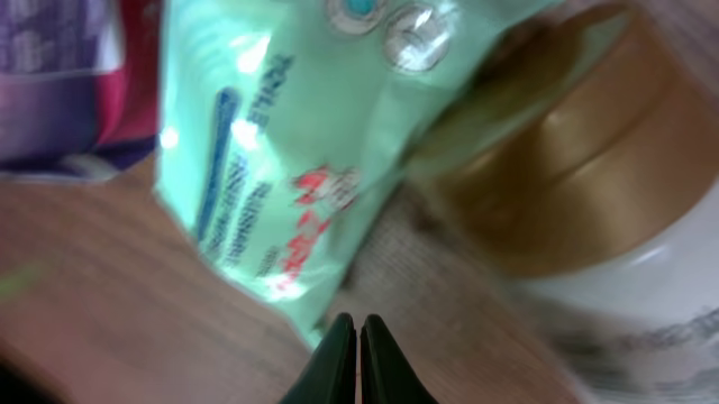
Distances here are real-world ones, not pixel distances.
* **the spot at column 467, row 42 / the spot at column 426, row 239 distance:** 6.0 centimeters
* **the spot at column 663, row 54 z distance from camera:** 8.0 centimeters
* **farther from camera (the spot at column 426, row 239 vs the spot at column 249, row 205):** the spot at column 426, row 239
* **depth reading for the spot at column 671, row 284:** 9.3 centimeters
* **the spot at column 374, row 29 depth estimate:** 7.8 centimeters
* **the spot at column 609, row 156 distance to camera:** 7.9 centimeters
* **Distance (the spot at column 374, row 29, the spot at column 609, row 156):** 5.8 centimeters
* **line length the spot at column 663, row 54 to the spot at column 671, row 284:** 5.7 centimeters
